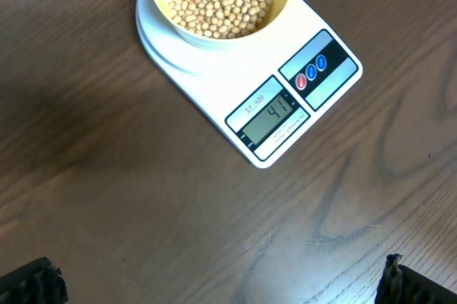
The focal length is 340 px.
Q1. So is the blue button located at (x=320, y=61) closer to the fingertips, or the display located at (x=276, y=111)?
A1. The display

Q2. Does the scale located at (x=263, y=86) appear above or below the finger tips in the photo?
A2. Above

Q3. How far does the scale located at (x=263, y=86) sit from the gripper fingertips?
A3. ~10.2 inches

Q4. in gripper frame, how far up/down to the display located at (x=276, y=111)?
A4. Down: 1.0 inches

